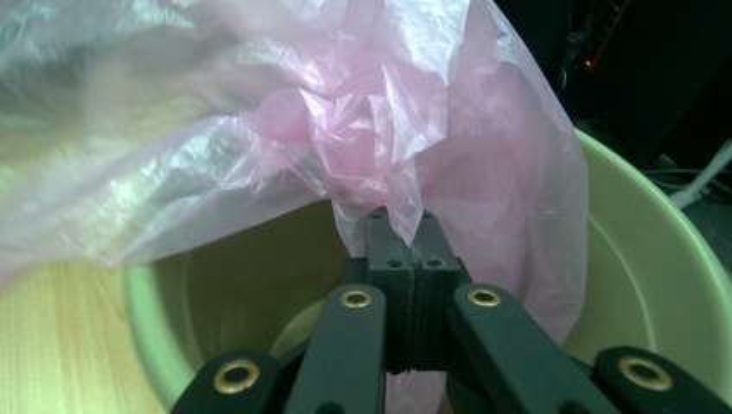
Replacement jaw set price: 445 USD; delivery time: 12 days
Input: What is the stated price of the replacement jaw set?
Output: 445 USD
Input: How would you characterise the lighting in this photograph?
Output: The lighting is fairly dim, with the background on the right falling into deep shadow.
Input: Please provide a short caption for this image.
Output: Gripper holding a pink plastic bag over a bin
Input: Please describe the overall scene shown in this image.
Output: A black gripper with brass-coloured pivot rings is holding a translucent pink plastic bag above a round, pale green container. A light wood surface is visible at the lower left. The background on the right is dark, with some cables and a small red light.
Input: closest to cam between pixel [670, 266] and the bag at [372, 130]?
Output: the bag at [372, 130]
Input: Not the pixel distance, the real one: how far is pixel [648, 45] from the bag at [372, 130]?
Output: 190.3 cm
